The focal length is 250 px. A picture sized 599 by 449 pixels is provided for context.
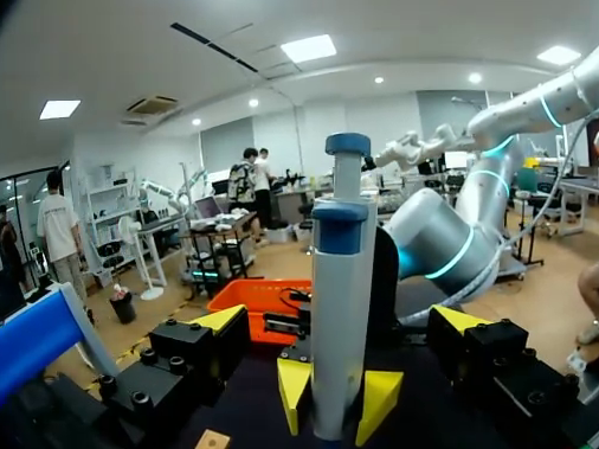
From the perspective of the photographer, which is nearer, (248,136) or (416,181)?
(416,181)

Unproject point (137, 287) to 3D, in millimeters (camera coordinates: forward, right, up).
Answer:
(2857, -2243, -854)

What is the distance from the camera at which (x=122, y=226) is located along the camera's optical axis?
2411mm

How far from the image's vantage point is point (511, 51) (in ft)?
6.431

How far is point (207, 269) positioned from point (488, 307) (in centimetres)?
263.1

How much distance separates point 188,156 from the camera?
5820 millimetres

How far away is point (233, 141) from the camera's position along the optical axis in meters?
5.782

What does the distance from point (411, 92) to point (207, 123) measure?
4.639 metres

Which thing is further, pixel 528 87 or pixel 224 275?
pixel 528 87

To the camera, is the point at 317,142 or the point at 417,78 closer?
the point at 417,78

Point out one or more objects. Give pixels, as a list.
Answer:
- pipette (339, 313)

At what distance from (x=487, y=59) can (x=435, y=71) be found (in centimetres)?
96.9

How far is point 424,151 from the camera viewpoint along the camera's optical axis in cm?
144.0

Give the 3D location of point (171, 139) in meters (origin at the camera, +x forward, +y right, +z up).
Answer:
(5.213, -3.134, 1.968)

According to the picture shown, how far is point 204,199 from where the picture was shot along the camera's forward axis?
2.298 m

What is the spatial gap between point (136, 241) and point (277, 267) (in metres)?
1.768

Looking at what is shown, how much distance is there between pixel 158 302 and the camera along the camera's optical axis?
2.402m

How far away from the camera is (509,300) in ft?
4.443
